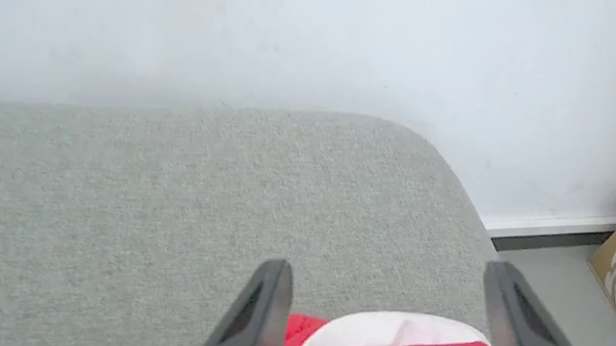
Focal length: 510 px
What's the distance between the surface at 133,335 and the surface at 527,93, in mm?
roughly 481 mm
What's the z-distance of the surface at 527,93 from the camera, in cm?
roughly 55.9 cm
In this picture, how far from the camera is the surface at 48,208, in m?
roughly 0.331 m
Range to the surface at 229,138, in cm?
roughly 41.1 cm
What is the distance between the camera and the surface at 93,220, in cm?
roughly 32.7 cm
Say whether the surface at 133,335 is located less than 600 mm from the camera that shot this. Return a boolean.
true
